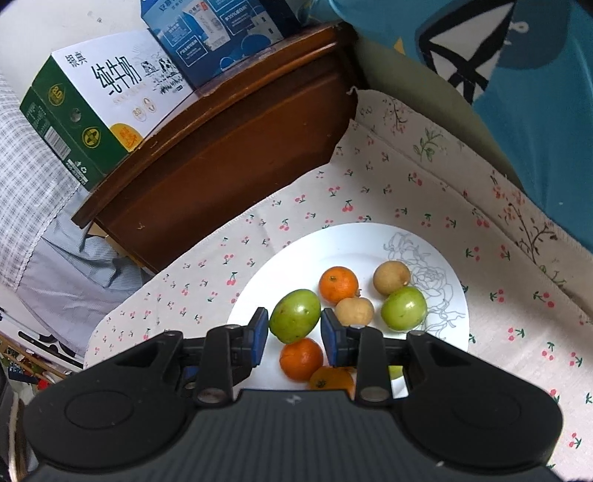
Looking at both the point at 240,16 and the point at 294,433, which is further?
the point at 240,16

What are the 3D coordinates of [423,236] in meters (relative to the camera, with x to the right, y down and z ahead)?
(0.115, -0.012, 0.225)

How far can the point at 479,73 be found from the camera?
0.324ft

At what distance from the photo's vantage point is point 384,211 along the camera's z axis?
266mm

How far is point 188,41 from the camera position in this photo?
0.402m

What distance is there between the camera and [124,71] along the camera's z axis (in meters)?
0.306

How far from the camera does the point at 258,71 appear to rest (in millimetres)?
258

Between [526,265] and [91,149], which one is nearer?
[526,265]

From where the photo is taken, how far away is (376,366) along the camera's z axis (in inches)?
2.74

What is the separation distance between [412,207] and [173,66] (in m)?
0.550

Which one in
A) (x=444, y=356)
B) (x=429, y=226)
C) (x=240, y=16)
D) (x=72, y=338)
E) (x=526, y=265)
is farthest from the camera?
(x=72, y=338)

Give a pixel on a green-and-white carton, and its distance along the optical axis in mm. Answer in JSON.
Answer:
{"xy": [92, 108], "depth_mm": 244}

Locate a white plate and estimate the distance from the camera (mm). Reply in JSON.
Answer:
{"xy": [333, 244], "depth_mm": 256}

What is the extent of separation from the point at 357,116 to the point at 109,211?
1.265 ft

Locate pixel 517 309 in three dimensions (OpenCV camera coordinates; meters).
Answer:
(0.157, 0.042, 0.142)

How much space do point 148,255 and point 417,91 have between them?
46.1cm

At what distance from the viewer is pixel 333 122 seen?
0.328 meters

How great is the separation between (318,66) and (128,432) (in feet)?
1.149

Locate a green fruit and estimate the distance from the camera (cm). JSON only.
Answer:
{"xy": [295, 315], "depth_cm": 14.2}

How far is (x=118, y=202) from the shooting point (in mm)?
355
